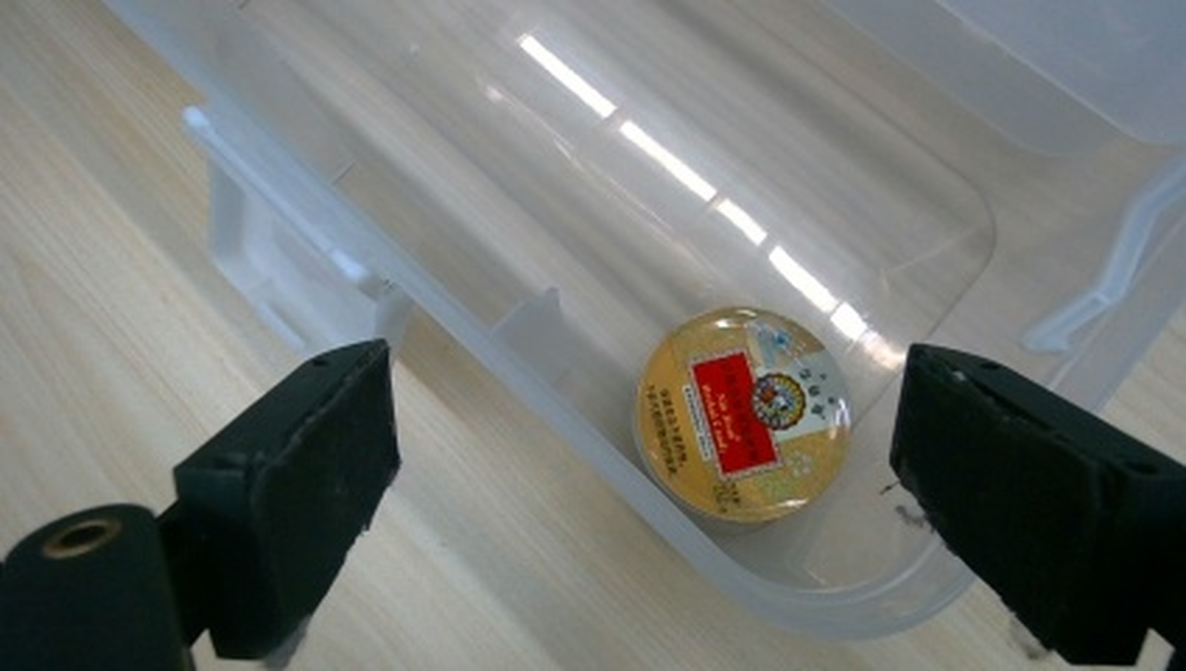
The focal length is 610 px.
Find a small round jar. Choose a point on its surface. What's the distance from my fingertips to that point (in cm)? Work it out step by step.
Where the fingertips would meet: at (640, 370), depth ≈ 11.2 cm
Small round jar: at (742, 412), depth ≈ 19.4 cm
Ahead = object depth - fingertip depth = 19.4 - 11.2 = 8.2 cm
Right of the fingertips ≈ 3.9 cm
Down from the fingertips ≈ 1.8 cm
Distance = √(ahead² + right² + down²) = √(8.2² + 3.9² + 1.8²) = 9.3 cm
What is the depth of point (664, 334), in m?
0.23
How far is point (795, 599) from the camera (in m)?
0.21
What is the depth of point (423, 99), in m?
0.25
